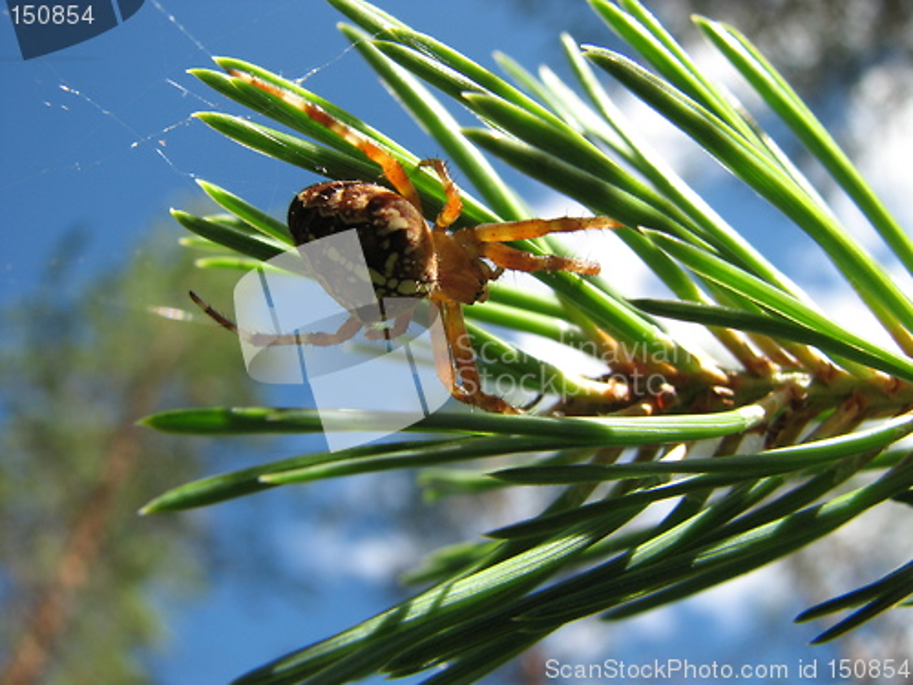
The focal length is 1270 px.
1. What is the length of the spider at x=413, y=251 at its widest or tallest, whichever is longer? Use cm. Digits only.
2.5
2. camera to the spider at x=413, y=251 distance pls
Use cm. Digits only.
7.2
